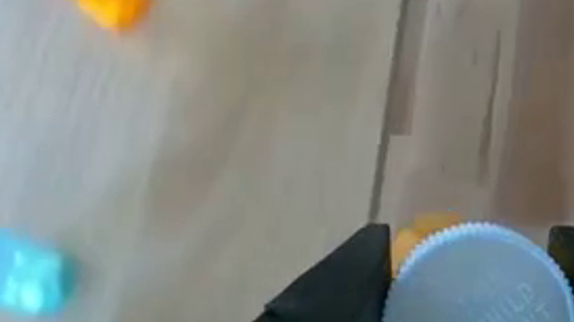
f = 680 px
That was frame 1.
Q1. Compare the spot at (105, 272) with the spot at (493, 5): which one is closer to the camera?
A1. The spot at (105, 272) is nearer the lens.

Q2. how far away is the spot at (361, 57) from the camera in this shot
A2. It's roughly 23.9cm from the lens.

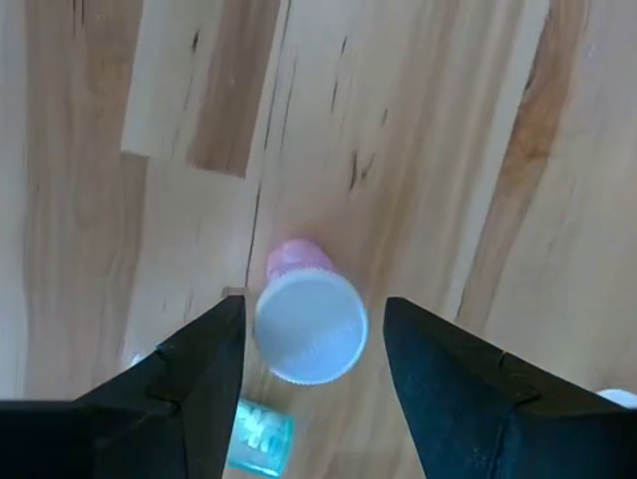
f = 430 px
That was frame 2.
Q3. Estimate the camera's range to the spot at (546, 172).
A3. I'd say 15.9cm.

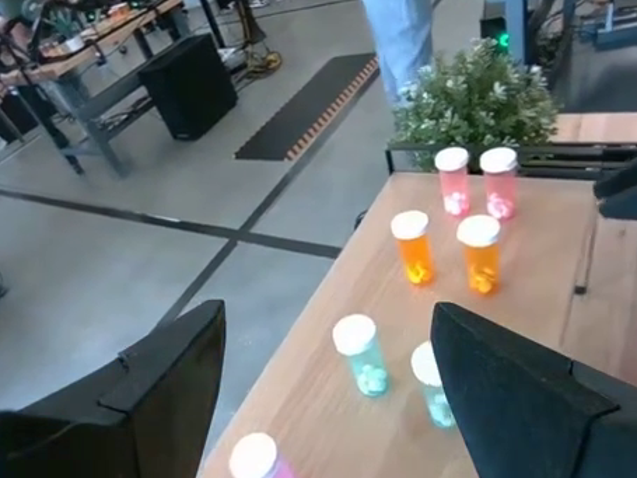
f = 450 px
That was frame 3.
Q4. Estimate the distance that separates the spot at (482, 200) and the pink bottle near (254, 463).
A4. That's roughly 31.2cm.

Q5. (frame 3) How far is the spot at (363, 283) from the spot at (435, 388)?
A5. Best guess: 15.6cm.

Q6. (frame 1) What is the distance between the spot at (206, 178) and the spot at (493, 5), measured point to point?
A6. About 23.1cm apart.

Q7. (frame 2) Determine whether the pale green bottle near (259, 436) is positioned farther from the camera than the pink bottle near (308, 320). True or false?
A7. True.

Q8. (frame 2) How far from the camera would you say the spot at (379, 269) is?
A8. Roughly 16.1cm.

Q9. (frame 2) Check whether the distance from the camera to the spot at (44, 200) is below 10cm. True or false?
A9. False.

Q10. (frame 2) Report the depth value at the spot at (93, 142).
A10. That's 14.3cm.

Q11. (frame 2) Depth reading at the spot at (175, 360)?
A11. Maybe 6.8cm.

